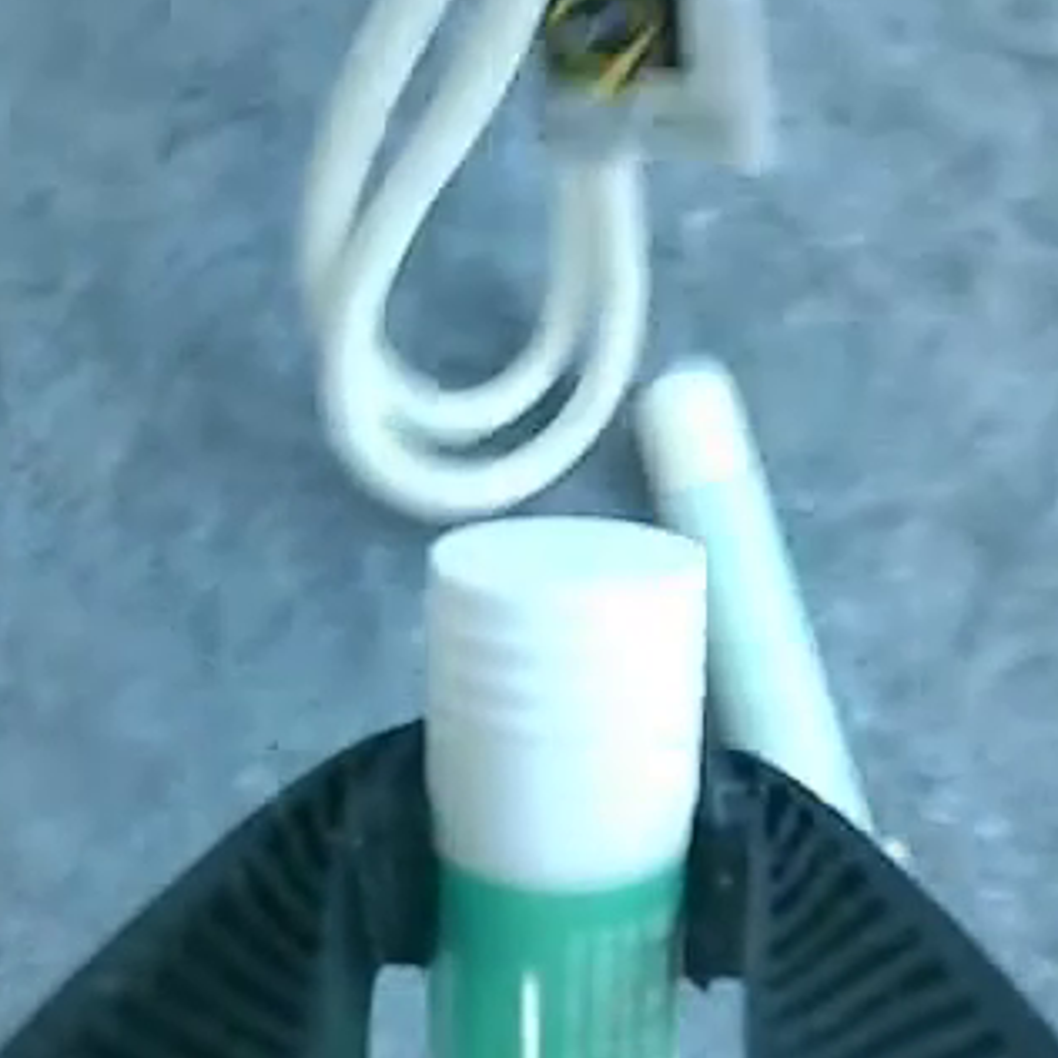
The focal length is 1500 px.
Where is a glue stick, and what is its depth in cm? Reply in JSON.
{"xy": [560, 969], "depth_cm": 11.3}
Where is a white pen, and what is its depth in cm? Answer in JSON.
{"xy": [751, 617], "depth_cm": 17.7}
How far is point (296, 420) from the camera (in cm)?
18.8
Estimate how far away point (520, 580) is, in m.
0.11
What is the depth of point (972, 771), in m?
0.18
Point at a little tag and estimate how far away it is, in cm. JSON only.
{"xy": [637, 35], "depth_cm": 14.6}
